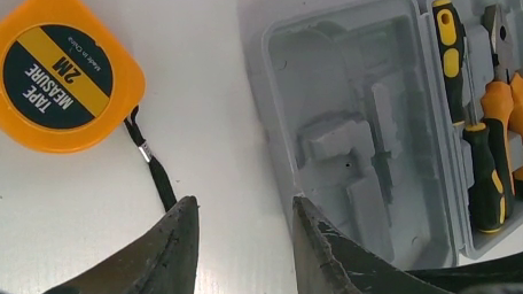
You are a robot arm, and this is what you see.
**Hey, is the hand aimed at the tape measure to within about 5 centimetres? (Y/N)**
N

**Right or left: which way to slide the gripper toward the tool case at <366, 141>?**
Right

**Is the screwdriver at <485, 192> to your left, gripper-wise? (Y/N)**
N

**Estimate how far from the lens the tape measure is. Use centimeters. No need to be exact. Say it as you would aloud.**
Seventeen centimetres

